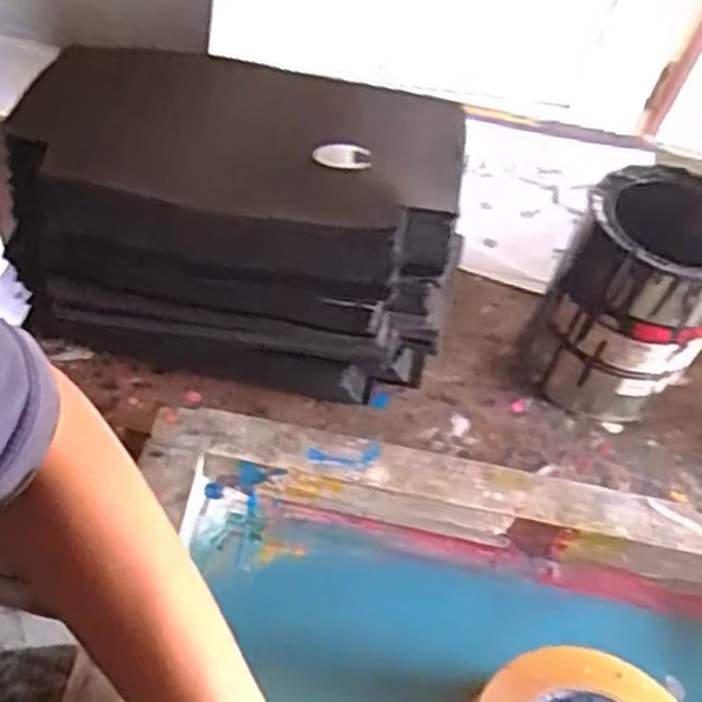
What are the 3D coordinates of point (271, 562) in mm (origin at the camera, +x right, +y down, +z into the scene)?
(-49, 131, 535)

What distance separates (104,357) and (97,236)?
0.324 feet

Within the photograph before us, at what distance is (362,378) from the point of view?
0.61 m

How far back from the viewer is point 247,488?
1.826 ft

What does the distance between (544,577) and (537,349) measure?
0.17 metres

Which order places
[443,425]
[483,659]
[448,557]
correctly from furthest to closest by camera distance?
[443,425]
[448,557]
[483,659]

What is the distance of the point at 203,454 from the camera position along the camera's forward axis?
0.53 meters

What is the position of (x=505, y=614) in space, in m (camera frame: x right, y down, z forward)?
(0.093, 0.160, 0.540)

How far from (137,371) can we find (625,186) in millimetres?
351

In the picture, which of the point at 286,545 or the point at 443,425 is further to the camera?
the point at 443,425

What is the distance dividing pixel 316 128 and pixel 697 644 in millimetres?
406

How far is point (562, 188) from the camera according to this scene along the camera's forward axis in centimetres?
84.2

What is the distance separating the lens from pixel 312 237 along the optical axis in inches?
21.54

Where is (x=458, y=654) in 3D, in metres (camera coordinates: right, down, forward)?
(0.063, 0.178, 0.517)

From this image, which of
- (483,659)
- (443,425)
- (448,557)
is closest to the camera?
(483,659)

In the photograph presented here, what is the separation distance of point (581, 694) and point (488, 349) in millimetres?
281

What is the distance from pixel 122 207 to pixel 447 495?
26.9cm

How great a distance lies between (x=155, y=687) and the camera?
1.204ft

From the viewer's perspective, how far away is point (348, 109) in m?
0.63

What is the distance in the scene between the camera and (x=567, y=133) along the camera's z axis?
902 mm

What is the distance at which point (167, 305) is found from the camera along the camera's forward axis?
57.2 cm

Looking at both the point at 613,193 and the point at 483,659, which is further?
the point at 613,193

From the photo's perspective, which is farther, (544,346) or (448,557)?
(544,346)
